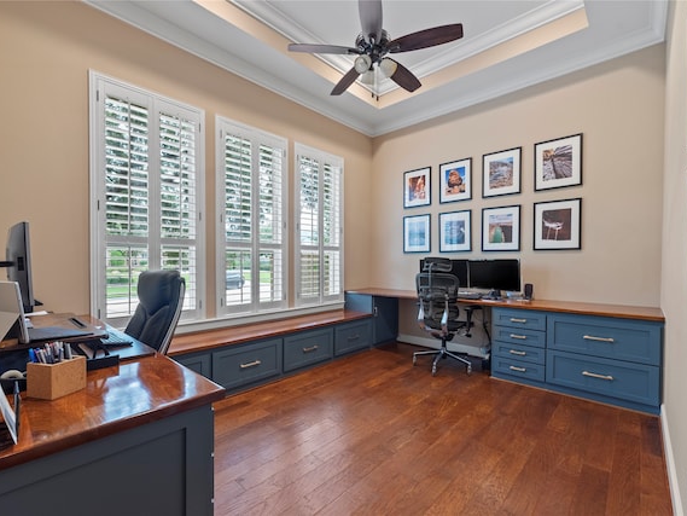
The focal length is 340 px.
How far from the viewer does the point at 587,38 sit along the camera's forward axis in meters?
3.20

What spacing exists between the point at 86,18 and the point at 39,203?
4.89 feet

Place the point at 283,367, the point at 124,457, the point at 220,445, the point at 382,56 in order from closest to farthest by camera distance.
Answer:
the point at 124,457 < the point at 220,445 < the point at 382,56 < the point at 283,367

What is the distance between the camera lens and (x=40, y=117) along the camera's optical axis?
2358mm

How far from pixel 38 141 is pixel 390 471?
3.23 m

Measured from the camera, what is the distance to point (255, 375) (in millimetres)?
3149

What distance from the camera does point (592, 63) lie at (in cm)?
346

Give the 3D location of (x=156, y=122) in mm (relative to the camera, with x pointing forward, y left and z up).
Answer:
(2907, 1635, 1179)

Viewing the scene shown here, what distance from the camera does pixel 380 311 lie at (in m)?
4.67

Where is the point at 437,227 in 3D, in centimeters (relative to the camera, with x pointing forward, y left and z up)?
(456, -125, 40)

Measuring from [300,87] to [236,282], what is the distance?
2.43m

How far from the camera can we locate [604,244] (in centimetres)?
339

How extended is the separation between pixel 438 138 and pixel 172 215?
345cm

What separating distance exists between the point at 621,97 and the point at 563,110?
18.4 inches

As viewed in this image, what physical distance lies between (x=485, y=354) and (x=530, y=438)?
1.65 metres

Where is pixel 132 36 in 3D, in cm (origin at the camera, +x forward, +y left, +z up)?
(280, 178, 186)

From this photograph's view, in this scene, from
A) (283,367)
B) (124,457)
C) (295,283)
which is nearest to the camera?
(124,457)

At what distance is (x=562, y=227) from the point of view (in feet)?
11.9

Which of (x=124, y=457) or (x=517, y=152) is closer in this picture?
(x=124, y=457)

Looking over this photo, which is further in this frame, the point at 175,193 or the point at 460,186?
the point at 460,186

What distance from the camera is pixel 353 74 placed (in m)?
3.00

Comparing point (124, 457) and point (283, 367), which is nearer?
point (124, 457)

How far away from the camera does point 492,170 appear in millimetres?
4085
